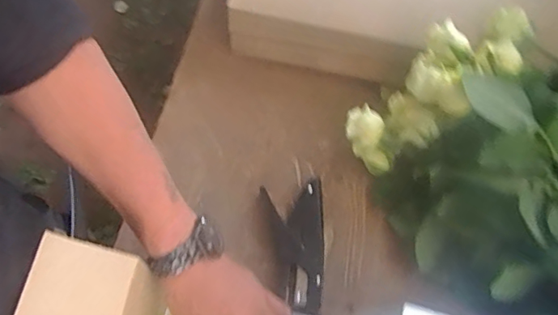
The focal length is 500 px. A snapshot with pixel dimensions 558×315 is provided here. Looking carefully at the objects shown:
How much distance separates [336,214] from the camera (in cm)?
60.8

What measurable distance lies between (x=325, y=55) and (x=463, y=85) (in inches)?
8.51

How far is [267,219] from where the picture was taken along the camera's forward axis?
1.945 feet

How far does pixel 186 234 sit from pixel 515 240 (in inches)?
12.75

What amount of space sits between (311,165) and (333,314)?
186mm

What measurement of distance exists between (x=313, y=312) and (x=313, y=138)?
222mm

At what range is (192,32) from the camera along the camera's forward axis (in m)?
0.708

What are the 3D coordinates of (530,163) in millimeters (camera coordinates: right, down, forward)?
(256, 6, 504)

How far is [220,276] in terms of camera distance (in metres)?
0.466

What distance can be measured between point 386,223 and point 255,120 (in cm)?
21.7

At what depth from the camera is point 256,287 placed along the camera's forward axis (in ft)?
1.573

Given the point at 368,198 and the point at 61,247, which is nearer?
the point at 61,247

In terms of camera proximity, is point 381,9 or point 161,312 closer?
point 161,312

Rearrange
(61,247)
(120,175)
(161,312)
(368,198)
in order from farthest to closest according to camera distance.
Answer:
(368,198) → (161,312) → (120,175) → (61,247)

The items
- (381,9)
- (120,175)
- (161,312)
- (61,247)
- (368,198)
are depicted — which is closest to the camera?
(61,247)

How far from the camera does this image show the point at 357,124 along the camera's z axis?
0.599 m

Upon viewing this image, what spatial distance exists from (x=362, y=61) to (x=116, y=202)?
0.375 meters

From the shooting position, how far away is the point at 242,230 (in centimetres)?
59.3

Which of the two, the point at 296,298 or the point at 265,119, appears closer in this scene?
the point at 296,298

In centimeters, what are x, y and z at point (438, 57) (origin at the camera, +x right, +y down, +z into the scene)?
(18.5, -11.7, 58.0)

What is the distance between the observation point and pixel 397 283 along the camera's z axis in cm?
55.0

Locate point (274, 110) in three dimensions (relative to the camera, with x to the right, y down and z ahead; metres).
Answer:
(-0.006, -0.063, 0.669)

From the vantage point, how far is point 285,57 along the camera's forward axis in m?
0.674
